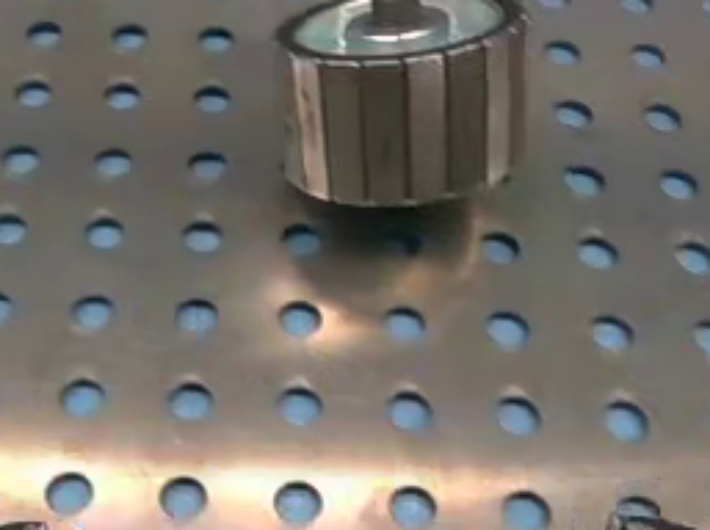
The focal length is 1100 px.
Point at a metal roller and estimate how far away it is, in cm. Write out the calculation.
Location: (404, 75)
Opposite edges: (288, 102), (523, 92)
Size in the image = sqrt((523 - 288)**2 + (102 - 92)**2) = 235 px
Real size ~ 3.5 cm
Distance from the camera = focal length * real size / size in the image = 1100 * 3.5 / 235 = 16.4 cm
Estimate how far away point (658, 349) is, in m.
0.169
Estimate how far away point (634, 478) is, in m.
0.158
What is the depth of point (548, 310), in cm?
17.3
